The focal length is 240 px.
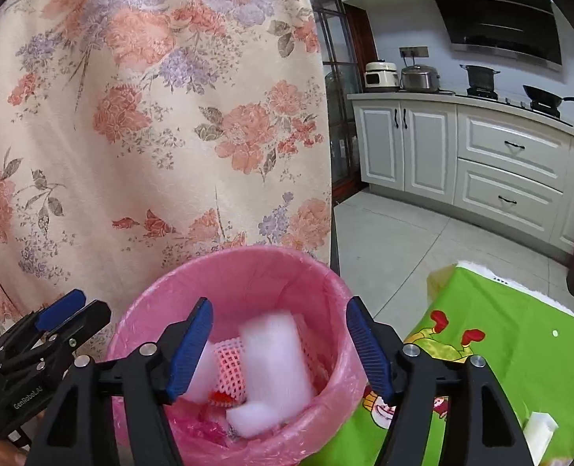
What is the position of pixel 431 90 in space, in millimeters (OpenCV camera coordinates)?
(983, -967, 1214)

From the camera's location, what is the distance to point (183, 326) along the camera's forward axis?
0.09 meters

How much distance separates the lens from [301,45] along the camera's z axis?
1.130 ft

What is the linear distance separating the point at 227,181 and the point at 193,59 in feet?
0.64

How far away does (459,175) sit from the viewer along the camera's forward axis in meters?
1.17

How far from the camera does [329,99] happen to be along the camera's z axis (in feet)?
5.46

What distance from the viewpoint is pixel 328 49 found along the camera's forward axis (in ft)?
4.85

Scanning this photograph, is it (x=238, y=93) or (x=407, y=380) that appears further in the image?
(x=238, y=93)

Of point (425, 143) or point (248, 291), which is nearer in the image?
point (248, 291)

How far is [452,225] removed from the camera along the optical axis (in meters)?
1.31

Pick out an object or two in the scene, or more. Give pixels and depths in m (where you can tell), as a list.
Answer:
- pink foam net (231,365)
- green tablecloth (513,336)
- pink bag (245,265): 0.288 m

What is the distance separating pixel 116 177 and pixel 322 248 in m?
0.43

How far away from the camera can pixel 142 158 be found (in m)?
0.24

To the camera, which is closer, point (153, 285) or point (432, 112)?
point (153, 285)

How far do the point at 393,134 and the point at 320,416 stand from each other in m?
1.66

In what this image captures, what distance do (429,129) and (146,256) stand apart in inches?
60.46

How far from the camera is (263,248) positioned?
274 mm

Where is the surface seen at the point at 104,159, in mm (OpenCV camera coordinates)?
(-227, -95, 231)
